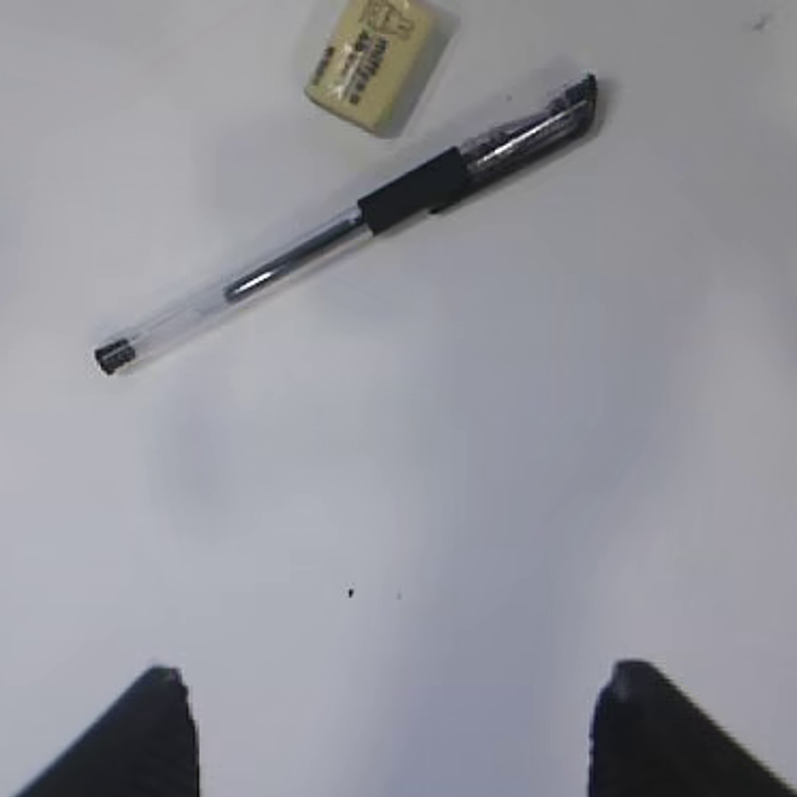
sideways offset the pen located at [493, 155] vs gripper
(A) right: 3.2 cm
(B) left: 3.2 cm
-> A
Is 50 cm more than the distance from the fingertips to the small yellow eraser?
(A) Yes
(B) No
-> A
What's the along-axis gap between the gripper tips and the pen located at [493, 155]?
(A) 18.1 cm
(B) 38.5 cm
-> A
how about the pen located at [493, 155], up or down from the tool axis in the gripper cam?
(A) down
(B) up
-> B
